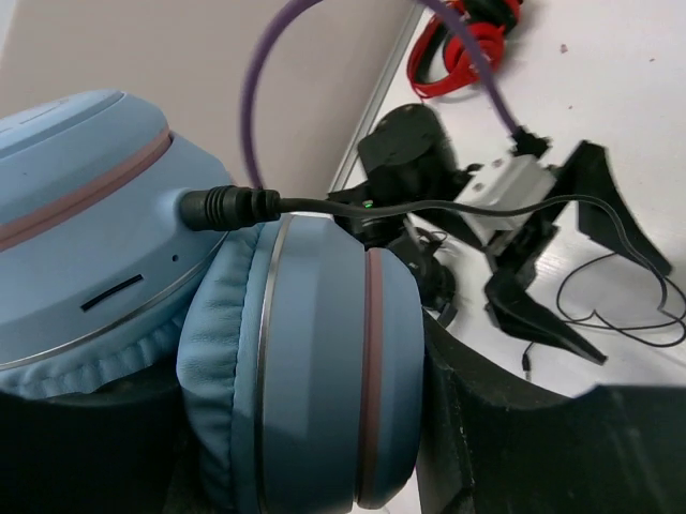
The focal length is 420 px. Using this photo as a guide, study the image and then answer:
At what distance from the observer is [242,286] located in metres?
0.092

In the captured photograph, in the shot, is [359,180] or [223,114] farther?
[359,180]

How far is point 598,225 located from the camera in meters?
0.337

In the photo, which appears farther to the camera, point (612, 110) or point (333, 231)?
point (612, 110)

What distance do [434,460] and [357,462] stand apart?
1.6 centimetres

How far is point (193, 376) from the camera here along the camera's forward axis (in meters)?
0.080

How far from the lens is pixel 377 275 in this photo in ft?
0.335

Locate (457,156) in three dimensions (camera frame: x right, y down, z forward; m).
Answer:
(0.162, -0.150, 0.651)

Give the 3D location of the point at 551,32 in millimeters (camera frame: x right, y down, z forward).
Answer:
(277, -309, 580)

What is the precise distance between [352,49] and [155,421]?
2.903 feet

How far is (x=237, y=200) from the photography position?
9.1cm

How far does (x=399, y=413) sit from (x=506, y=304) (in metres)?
0.240

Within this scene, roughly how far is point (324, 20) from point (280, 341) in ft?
2.737

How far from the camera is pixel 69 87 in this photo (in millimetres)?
610

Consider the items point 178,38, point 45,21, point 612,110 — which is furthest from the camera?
point 178,38

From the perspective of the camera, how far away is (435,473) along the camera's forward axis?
85 millimetres

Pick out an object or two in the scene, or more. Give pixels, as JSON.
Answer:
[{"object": "thin black cable", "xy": [423, 205]}]

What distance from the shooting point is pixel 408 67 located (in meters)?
0.703
